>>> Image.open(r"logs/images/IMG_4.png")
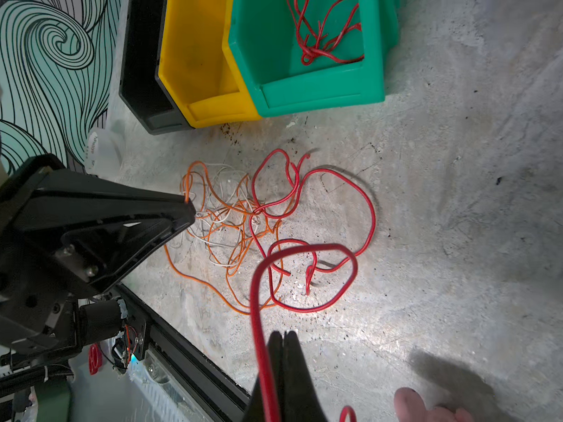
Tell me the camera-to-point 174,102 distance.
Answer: 0.294 meters
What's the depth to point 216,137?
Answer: 0.329 meters
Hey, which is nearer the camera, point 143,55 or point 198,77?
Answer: point 198,77
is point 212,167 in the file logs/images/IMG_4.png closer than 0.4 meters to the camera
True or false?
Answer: true
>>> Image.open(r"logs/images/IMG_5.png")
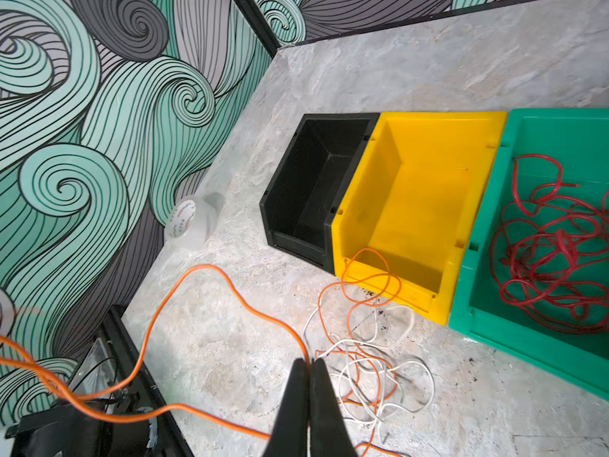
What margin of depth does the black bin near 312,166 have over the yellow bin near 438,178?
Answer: 0.088 meters
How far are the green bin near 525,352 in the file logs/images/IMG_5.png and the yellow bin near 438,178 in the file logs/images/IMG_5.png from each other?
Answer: 0.186 meters
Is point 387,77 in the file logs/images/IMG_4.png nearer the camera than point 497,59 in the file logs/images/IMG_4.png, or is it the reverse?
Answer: point 497,59 in the file logs/images/IMG_4.png
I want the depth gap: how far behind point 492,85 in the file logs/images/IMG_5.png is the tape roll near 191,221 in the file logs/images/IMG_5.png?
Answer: 0.157 meters
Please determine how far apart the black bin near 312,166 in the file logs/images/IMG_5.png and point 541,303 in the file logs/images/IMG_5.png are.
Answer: 0.302 meters
